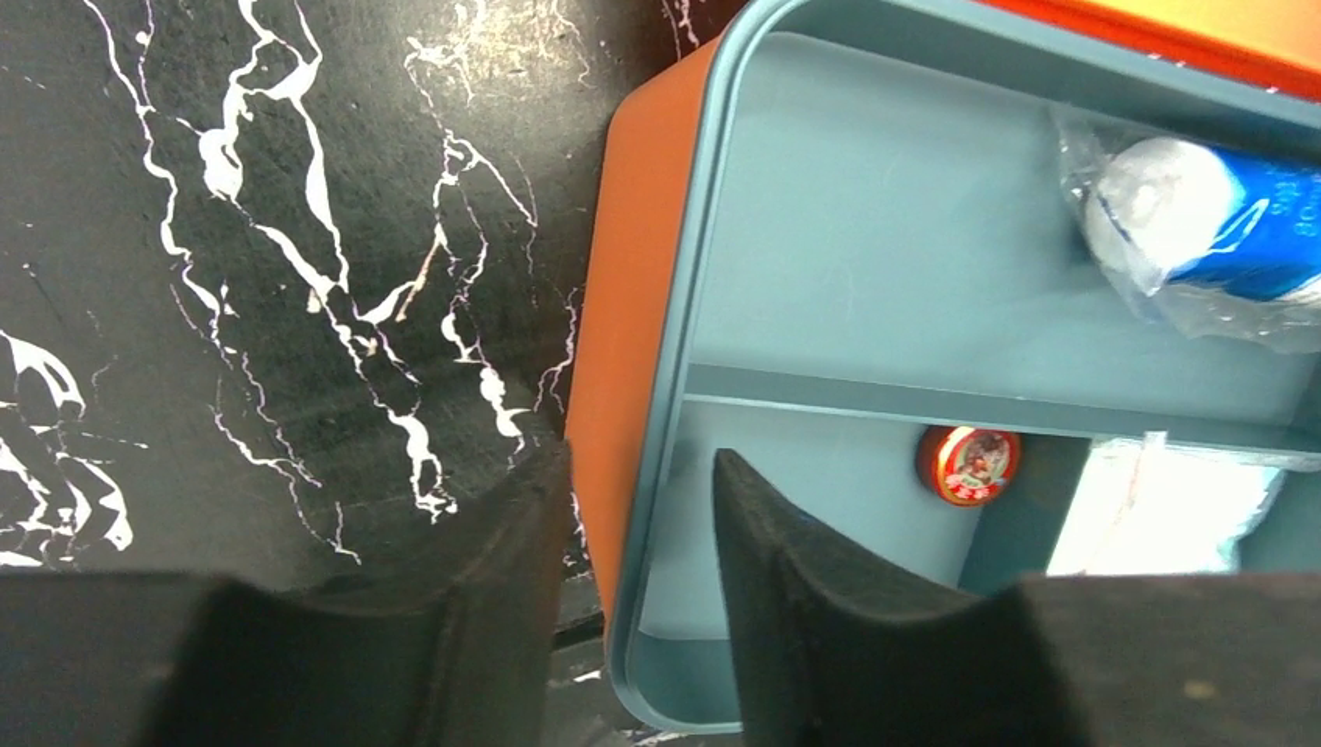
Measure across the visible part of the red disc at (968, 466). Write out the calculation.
True span ≈ 2.6 cm
Edges: (917, 461), (1015, 472)
Apparent span = sqrt((1015 - 917)^2 + (472 - 461)^2) = 99 px
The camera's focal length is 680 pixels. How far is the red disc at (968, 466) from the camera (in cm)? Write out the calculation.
Distance = focal length * true span / apparent span = 680 * 2.6 / 99 = 17.9 cm
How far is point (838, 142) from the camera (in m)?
0.14
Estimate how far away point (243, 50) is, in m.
0.20
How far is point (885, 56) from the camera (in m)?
0.14
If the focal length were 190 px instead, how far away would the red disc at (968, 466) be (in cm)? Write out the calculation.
Distance = focal length * true span / apparent span = 190 * 2.6 / 99 = 5.0 cm
